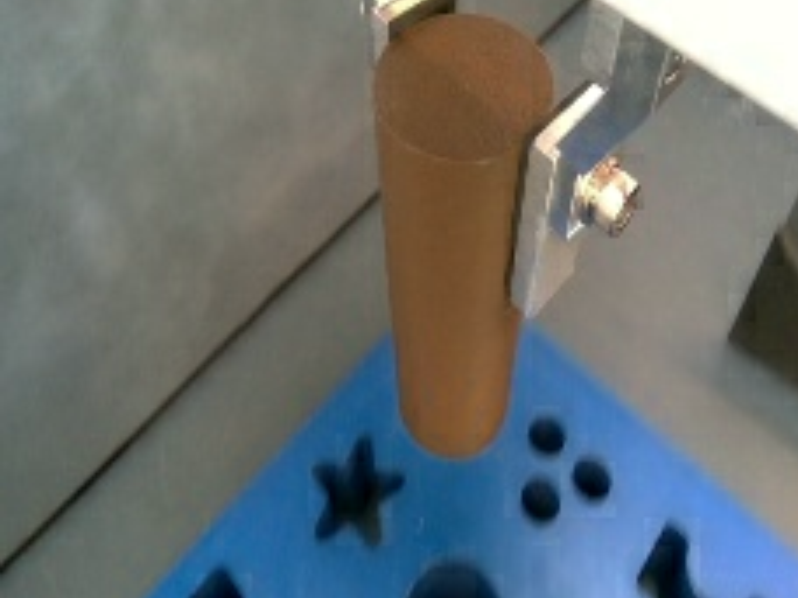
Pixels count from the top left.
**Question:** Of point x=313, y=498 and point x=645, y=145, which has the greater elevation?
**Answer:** Point x=313, y=498.

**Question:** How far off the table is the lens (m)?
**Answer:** 0.290 meters.

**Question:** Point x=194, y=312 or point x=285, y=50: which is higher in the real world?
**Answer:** Point x=285, y=50.

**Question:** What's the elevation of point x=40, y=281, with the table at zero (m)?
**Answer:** 0.070 meters.

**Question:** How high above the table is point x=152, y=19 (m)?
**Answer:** 0.121 meters.

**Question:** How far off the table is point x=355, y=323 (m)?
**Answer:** 0.000 meters.

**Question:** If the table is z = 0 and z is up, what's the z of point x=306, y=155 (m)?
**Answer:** 0.041 meters.

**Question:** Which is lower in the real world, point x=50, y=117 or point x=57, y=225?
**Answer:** Point x=57, y=225.

